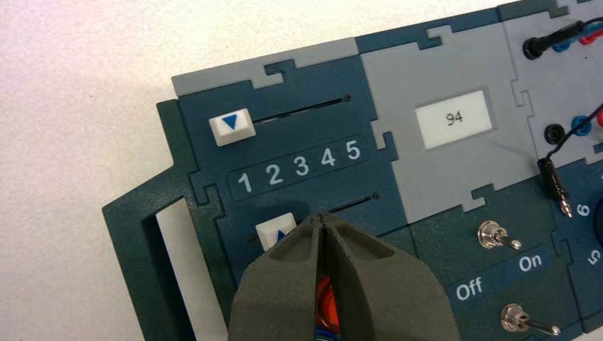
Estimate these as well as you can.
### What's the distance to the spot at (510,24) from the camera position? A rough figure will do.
193 millimeters.

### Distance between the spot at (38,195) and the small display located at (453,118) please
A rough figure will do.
281 millimeters.

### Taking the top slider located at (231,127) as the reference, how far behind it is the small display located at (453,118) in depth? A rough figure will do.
43 millimeters.

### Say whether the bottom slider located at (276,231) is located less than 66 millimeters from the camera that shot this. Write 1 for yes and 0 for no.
0

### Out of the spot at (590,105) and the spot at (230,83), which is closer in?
The spot at (230,83).

